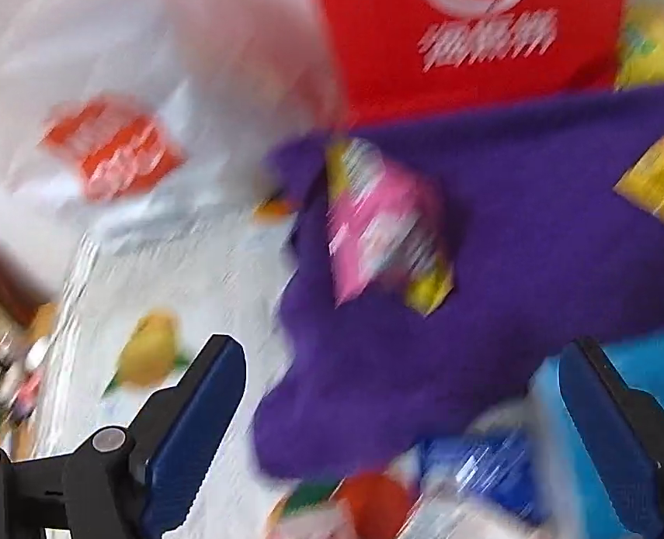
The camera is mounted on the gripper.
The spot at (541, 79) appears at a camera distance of 314 mm.
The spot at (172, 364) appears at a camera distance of 311 mm.
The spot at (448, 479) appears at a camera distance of 207 mm.
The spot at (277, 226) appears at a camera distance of 360 mm.
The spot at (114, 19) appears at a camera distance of 228 mm.
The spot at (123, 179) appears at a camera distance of 323 mm.
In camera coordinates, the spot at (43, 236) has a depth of 581 mm.
